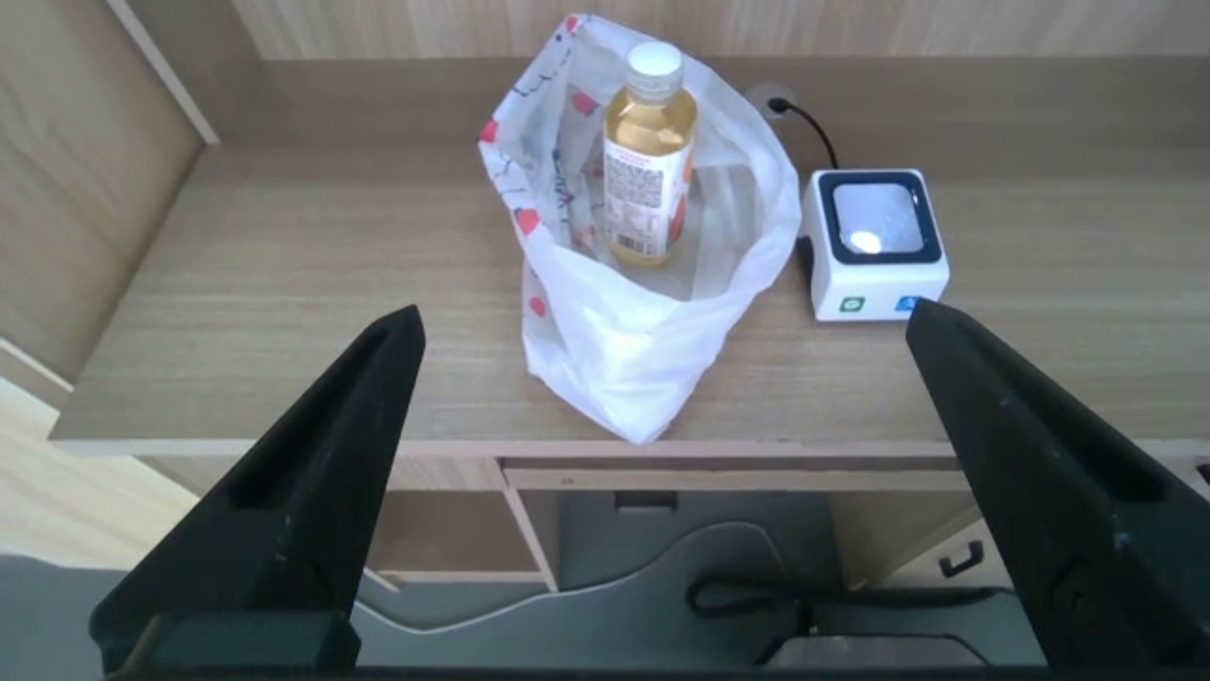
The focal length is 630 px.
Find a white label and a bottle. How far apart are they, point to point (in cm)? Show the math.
White label: at (645, 178), depth ≈ 45.4 cm
Bottle: at (653, 106), depth ≈ 41.8 cm
Difference across the image ≈ 3.9 cm
Depth difference = 45.4 − 41.8 = 3.6 cm
Distance = √(difference across the image² + depth difference²) = √(3.9² + 3.6²) = 5.3 cm
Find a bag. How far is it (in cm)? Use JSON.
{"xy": [628, 324], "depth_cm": 37.5}
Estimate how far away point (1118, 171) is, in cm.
61.3
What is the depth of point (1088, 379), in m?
0.486
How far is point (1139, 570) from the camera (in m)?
0.072
